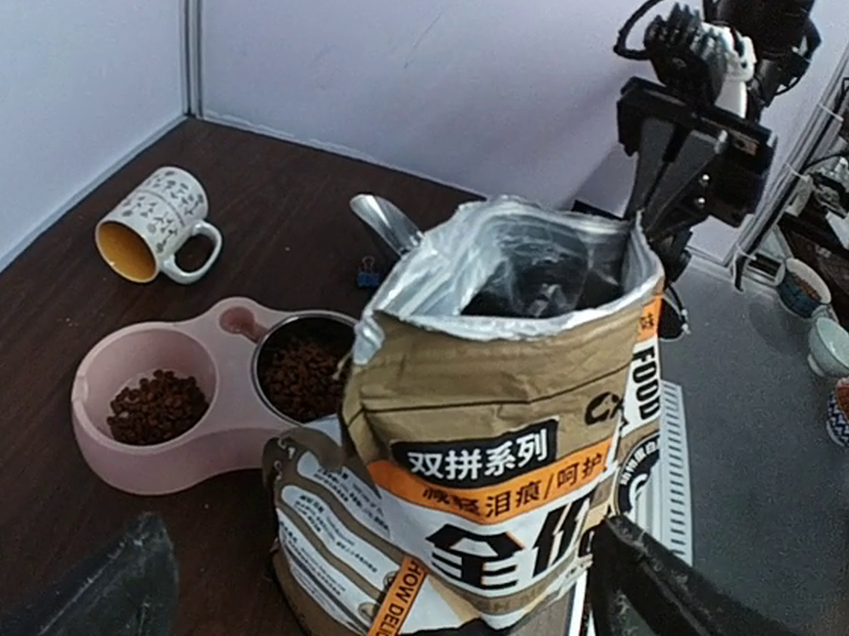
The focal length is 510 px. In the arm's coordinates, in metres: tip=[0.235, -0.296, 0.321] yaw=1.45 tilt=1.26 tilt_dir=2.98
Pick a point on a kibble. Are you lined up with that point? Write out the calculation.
Kibble: at (157, 412)
Going straight down, the gripper lands: below the image
Offset right in the image ≈ -0.166 m
Offset up in the image ≈ 0.196 m
Image right, in the arm's axes = (cos(yaw), sin(yaw)) = (cos(1.45), sin(1.45)) = (0.121, 0.993)
Image up, in the arm's axes = (-sin(yaw), cos(yaw)) = (-0.993, 0.121)
Move = offset right × image right + offset up × image up = -0.166 × (0.121, 0.993) + 0.196 × (-0.993, 0.121) = (-0.215, -0.141) m
New position = tip + move = (0.235, -0.296) + (-0.215, -0.141) = (0.020, -0.437) m
Distance to move = √((-0.215)² + (-0.141)²) = 0.257 m
Lined up (within 0.02 m)? 0.257 ≥ 0.02, so no
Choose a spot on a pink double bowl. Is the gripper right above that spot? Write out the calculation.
Pink double bowl: at (214, 348)
Going straight down, the gripper lands: below the image
Offset right in the image ≈ -0.120 m
Offset up in the image ≈ 0.251 m
Image right, in the arm's axes = (cos(yaw), sin(yaw)) = (cos(1.45), sin(1.45)) = (0.121, 0.993)
Image up, in the arm's axes = (-sin(yaw), cos(yaw)) = (-0.993, 0.121)
Move = offset right × image right + offset up × image up = -0.120 × (0.121, 0.993) + 0.251 × (-0.993, 0.121) = (-0.264, -0.089) m
New position = tip + move = (0.235, -0.296) + (-0.264, -0.089) = (-0.029, -0.385) m
Distance to move = √((-0.264)² + (-0.089)²) = 0.279 m
Lined up (within 0.02 m)? 0.279 ≥ 0.02, so no
